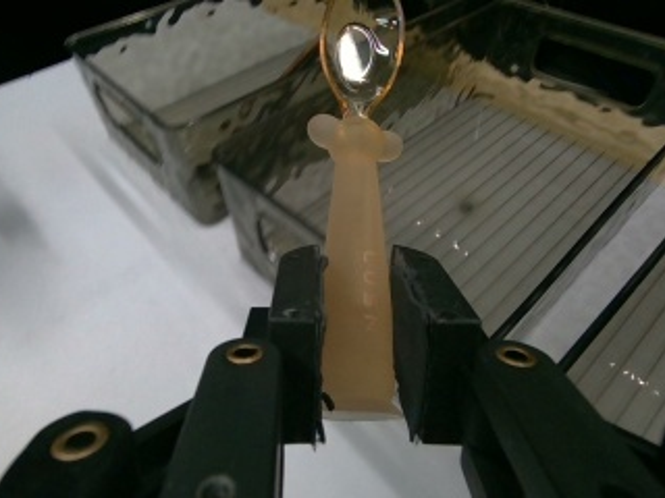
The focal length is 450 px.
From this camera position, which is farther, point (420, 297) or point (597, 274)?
point (597, 274)

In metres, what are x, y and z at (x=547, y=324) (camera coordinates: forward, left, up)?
(0.239, -0.111, -0.039)

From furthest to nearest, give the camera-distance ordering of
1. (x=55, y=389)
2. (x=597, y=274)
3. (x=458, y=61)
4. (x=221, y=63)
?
(x=221, y=63) → (x=458, y=61) → (x=597, y=274) → (x=55, y=389)

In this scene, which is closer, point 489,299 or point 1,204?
point 489,299

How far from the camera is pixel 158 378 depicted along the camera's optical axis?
0.221 m

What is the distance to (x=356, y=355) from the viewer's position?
0.082 metres

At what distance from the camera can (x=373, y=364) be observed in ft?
0.269

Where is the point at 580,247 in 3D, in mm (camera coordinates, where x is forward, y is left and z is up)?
(177, -95, 0)

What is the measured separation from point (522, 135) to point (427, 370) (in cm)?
32.1

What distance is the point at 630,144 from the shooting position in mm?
320

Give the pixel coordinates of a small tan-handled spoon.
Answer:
[358,258]

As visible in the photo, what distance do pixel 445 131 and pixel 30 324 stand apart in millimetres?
308

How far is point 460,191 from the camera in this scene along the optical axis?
306mm

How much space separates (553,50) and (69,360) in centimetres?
37.2

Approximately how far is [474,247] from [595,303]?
68 millimetres

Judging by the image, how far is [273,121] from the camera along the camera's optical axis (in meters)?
0.238

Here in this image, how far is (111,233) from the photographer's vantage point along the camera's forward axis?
0.288 metres

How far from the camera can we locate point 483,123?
1.169 ft
